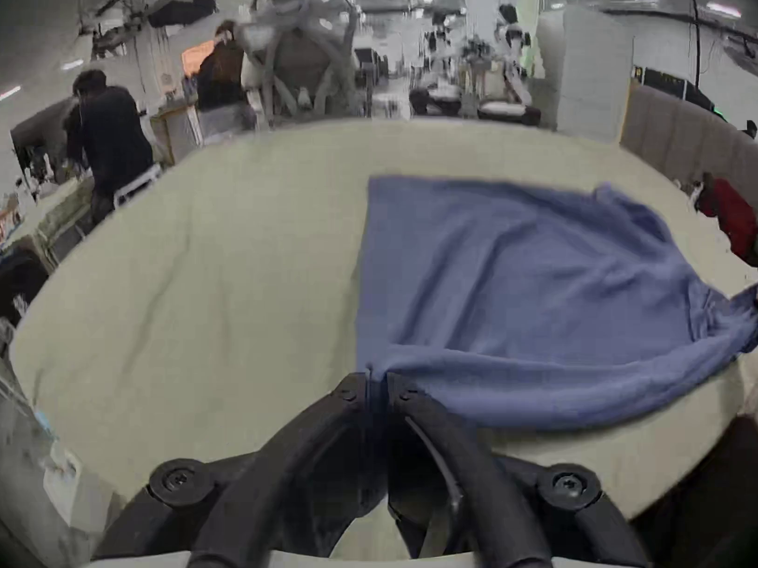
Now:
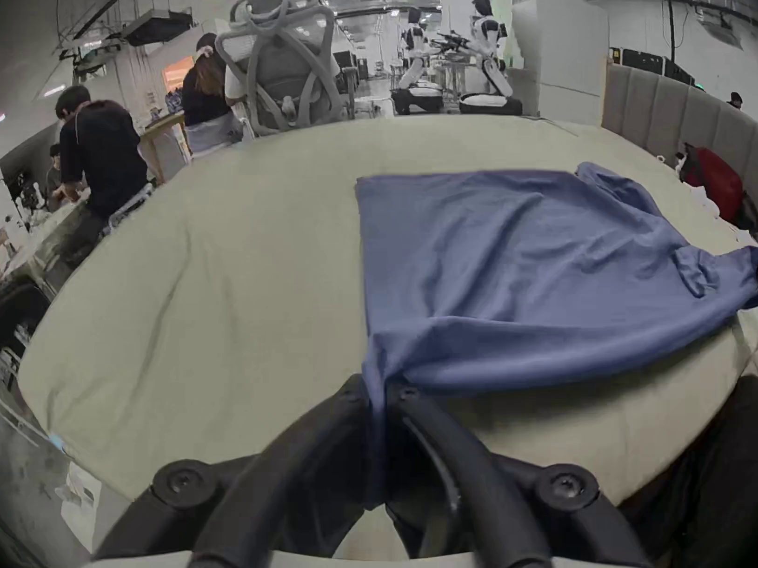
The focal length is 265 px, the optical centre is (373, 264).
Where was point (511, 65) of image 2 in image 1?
[532, 75]
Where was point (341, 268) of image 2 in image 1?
[342, 270]
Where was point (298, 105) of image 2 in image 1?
[314, 97]
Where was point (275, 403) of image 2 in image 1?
[261, 405]
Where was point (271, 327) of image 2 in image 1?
[264, 325]
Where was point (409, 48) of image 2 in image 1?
[431, 49]
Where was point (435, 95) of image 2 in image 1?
[453, 98]
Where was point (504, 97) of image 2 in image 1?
[523, 106]
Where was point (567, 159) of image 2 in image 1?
[584, 177]
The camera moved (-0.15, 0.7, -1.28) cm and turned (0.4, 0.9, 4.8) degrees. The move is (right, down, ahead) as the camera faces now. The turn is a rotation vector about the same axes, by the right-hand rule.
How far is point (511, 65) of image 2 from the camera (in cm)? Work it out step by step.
Match in image 1: (532, 75)
Lens distortion: too large to triangulate
Depth by eye ≈ 243.7 cm
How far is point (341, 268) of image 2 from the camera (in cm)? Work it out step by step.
Match in image 1: (342, 270)
Lens distortion: small
Without the rotation = (342, 270) rotated by (-0.4, -0.9, -4.8) degrees = (338, 275)
Parallax in y = 275 - 268 = 7 px, too small to triangulate
Depth by eye ≈ 31.3 cm
